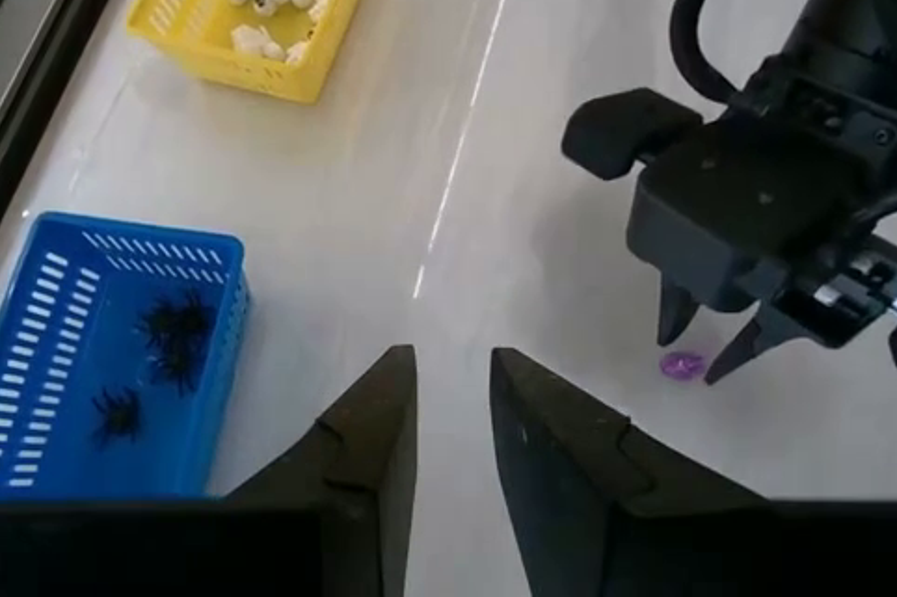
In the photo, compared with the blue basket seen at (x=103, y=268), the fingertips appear lower.
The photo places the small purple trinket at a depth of 0.307 m.
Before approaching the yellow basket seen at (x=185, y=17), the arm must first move 0.145 m left and 0.075 m up.
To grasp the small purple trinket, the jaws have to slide right.
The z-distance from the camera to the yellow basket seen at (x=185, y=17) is 0.372 m.
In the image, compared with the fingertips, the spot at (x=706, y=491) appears lower.
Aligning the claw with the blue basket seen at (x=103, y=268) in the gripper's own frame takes 0.179 m left and 0.061 m down.
